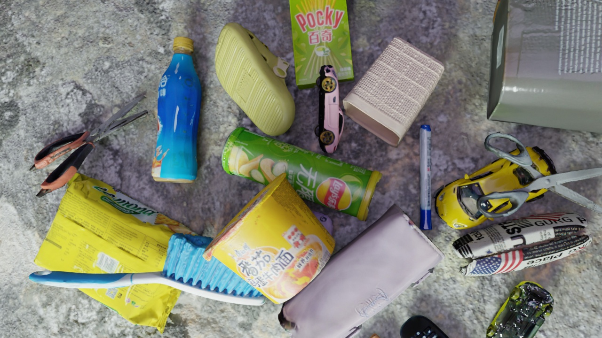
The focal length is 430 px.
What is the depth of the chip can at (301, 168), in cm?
60.4
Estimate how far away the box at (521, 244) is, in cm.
54.6
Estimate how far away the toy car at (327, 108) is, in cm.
60.0
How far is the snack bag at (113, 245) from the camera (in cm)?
64.9
